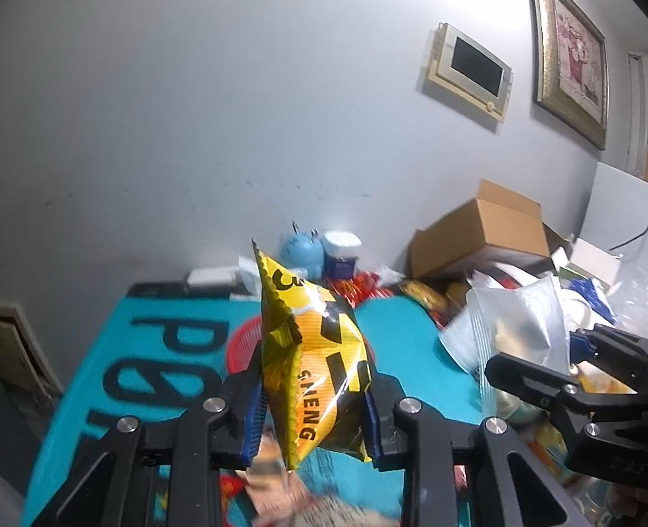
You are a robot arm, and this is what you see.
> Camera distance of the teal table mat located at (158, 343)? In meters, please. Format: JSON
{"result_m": 0.376}
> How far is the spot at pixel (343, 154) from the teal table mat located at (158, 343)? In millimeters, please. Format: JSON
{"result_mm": 466}
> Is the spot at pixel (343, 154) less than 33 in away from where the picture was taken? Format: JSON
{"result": true}
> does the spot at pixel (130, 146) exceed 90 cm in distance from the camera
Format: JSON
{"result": false}
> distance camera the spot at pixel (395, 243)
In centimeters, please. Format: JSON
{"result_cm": 65.2}
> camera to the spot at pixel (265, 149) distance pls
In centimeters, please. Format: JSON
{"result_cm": 50.1}
